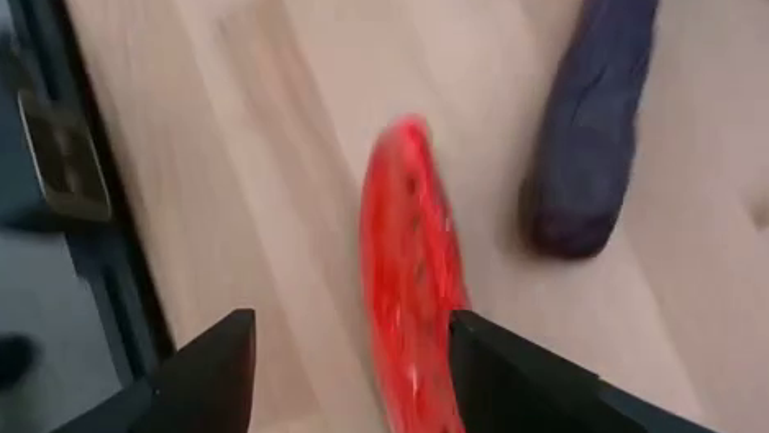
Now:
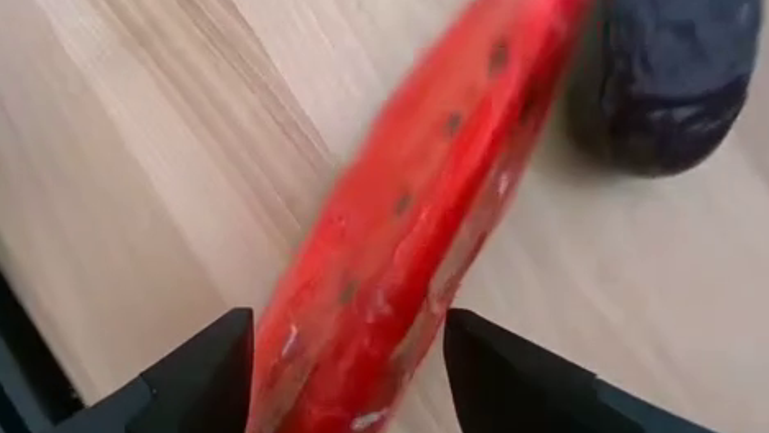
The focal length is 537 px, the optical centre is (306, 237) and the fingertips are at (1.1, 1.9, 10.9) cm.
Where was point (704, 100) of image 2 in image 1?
[588, 221]
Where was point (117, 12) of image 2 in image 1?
[251, 97]
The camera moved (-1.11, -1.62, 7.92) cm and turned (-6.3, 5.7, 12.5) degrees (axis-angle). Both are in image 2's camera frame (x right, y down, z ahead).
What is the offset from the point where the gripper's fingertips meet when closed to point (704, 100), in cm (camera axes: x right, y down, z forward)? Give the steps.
Same point in image 1: (588, 221)
Lens distortion: small
Corrected for the turn = (588, 221) rotated by (6.3, -5.7, -12.5) degrees = (511, 110)
Disparity in x = 511 - 704 = -193 px
Pixels from centre = 511 - 306 = 205 px
Depth = (focal length * move right - pixels from centre * move ahead) / disparity = (537 * (-1.11) - 205 * 7.92) / (-193) = (-596.07 - 1623.6) / (-193) = -2219.67 / (-193) = 11.5 cm
Right of the camera = (x - centre x) * depth / focal length = (704 - 306) * 11.5 / 537 = 8.5 cm
Down from the camera = (y - centre y) * depth / focal length = (100 - 237) * 11.5 / 537 = -2.9 cm
Offset = (right, down, depth) - fingertips = (8.5, -2.9, 11.5) - (1.1, 1.9, 10.9) = (7.4, -4.8, 0.6) cm
Is that point where the fingertips would close? no
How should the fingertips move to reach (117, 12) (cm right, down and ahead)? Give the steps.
Same point in image 1: (251, 97)
Lens distortion: small
Corrected for the turn = (251, 97) rotated by (6.3, -5.7, -12.5) degrees = (156, 51)
Disparity in x = 156 - 117 = 39 px
Pixels from centre = 156 - 306 = -150 px
Depth = (focal length * move right - pixels from centre * move ahead) / disparity = (537 * (-1.11) - (-150) * 7.92) / 39 = (-596.07 - (-1188)) / 39 = 591.93 / 39 = 15.2 cm
Right of the camera = (x - centre x) * depth / focal length = (117 - 306) * 15.2 / 537 = -5.3 cm
Down from the camera = (y - centre y) * depth / focal length = (12 - 237) * 15.2 / 537 = -6.4 cm
Offset = (right, down, depth) - fingertips = (-5.3, -6.4, 15.2) - (1.1, 1.9, 10.9) = (-6.4, -8.3, 4.3) cm
Is that point where the fingertips would close? no
